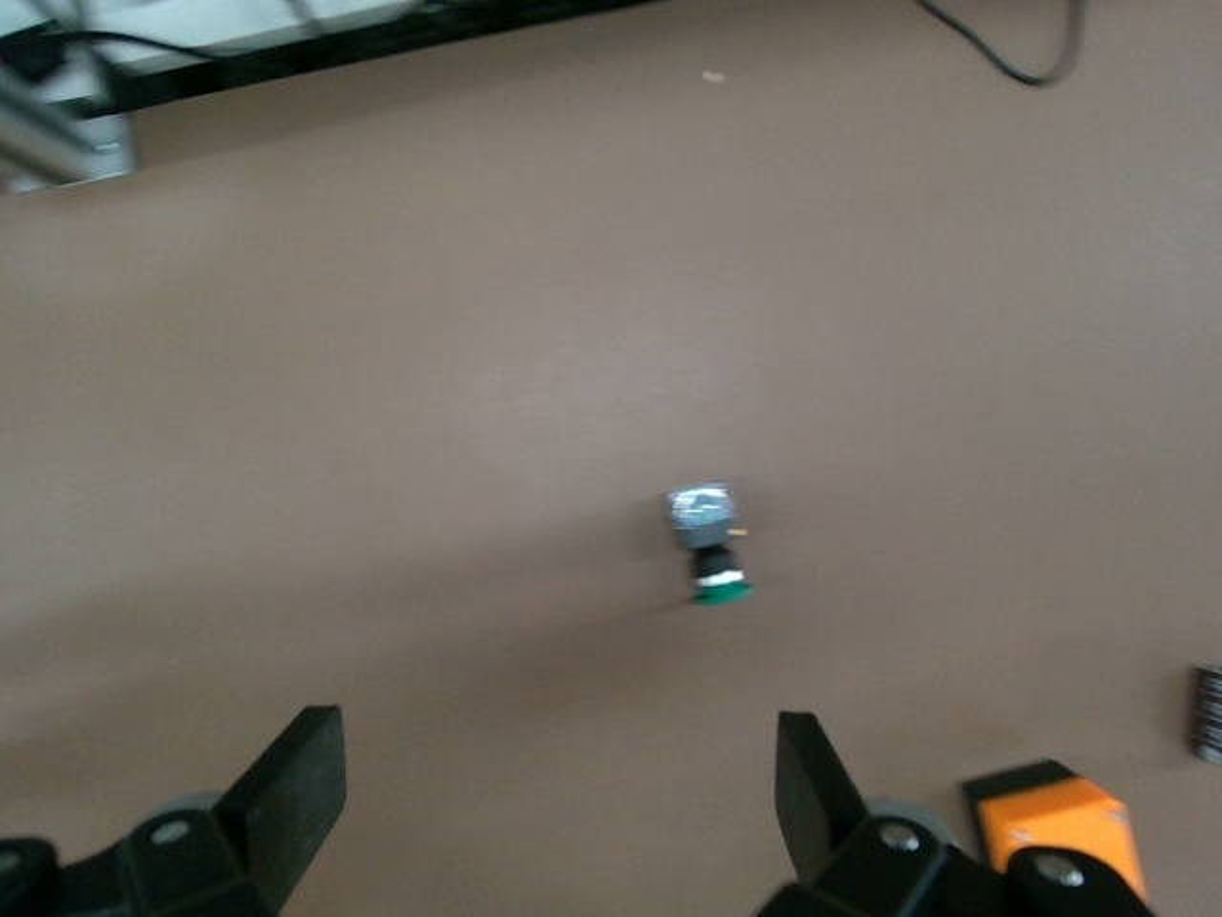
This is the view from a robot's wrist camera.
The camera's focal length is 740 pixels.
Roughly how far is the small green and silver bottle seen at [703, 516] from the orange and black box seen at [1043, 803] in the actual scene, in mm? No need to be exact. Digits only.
284
